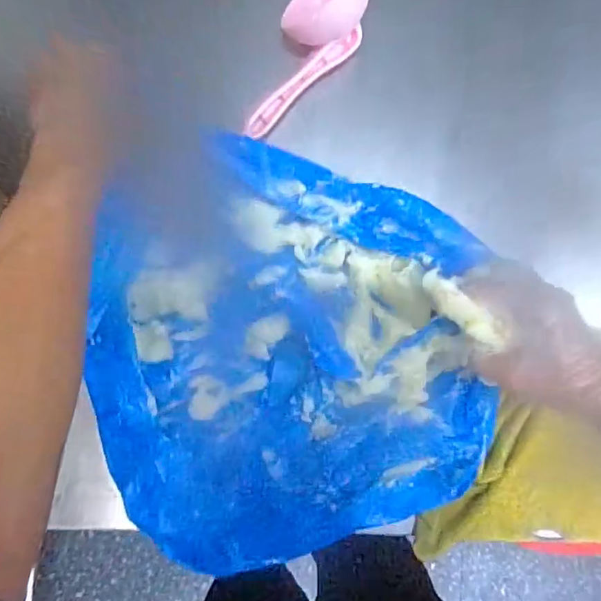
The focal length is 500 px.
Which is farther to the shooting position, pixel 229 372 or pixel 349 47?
pixel 349 47

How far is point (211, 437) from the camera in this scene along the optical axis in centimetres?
46.5

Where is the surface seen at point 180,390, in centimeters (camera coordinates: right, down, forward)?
(-10.8, 8.1, 45.5)

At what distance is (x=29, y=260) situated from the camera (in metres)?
0.266

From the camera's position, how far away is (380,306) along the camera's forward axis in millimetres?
476

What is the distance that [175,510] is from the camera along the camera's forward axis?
44.6 cm

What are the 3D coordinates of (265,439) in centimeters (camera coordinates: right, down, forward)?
(-3.3, 13.4, 48.0)

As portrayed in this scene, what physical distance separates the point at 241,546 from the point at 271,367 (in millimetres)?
165

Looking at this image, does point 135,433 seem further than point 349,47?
No

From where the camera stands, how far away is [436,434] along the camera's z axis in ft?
1.495

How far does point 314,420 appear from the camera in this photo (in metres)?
0.488

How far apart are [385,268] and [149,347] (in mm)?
234

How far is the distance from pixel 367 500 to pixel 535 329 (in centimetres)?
22.1

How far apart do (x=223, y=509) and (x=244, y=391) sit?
0.108 meters

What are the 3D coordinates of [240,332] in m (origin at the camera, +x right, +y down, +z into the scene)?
(-0.056, 0.030, 0.470)

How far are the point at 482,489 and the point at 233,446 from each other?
0.251m

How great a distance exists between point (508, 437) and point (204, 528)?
0.304m

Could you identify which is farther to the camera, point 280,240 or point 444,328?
point 280,240

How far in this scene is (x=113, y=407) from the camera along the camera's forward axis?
45.4cm

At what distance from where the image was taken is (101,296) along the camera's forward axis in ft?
1.533

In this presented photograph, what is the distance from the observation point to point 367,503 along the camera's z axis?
18.03 inches
